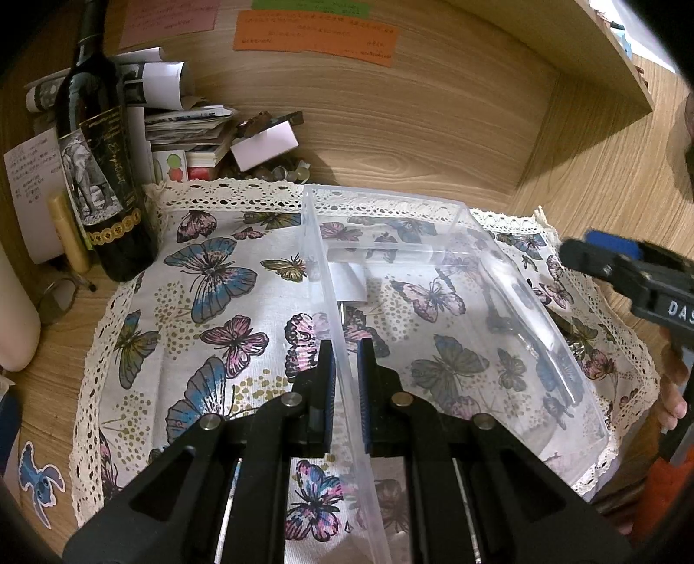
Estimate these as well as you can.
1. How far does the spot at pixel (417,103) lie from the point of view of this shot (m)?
0.314 m
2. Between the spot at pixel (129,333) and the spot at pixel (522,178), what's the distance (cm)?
63.3 cm
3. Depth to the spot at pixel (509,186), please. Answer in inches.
17.1 in
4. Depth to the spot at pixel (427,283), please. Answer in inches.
10.4 in
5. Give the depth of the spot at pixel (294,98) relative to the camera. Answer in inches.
11.2 in
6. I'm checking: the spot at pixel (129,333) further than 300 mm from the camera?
No
